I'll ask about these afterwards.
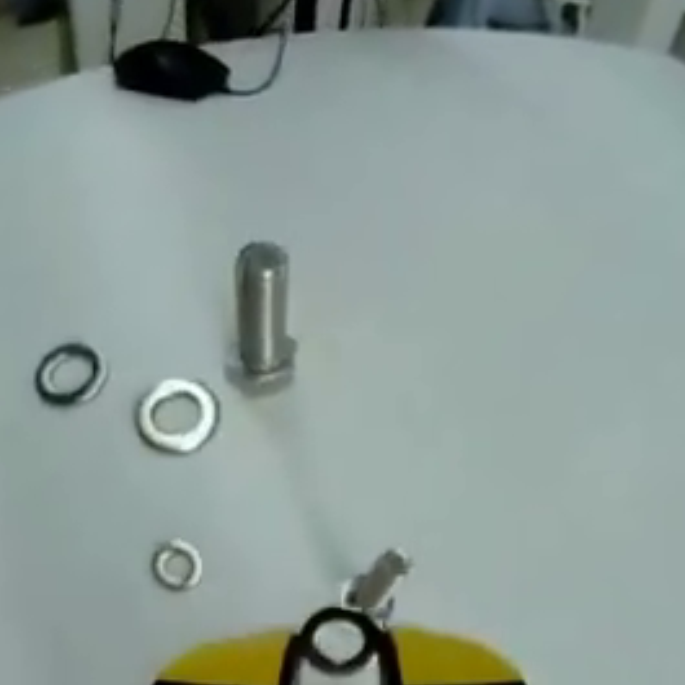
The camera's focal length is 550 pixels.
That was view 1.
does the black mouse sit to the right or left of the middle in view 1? left
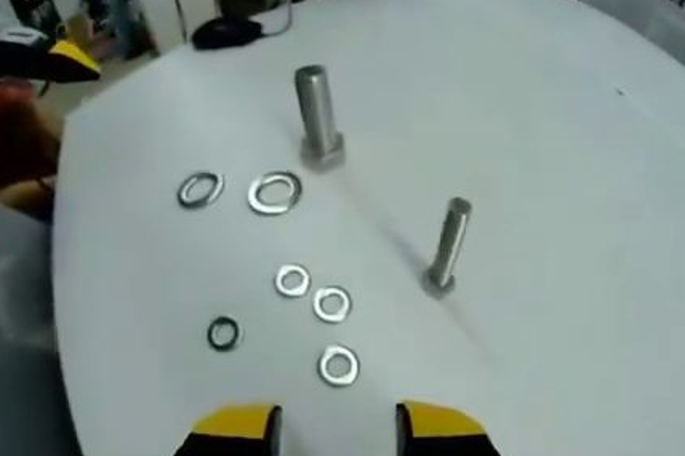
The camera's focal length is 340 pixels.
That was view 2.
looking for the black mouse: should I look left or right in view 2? left
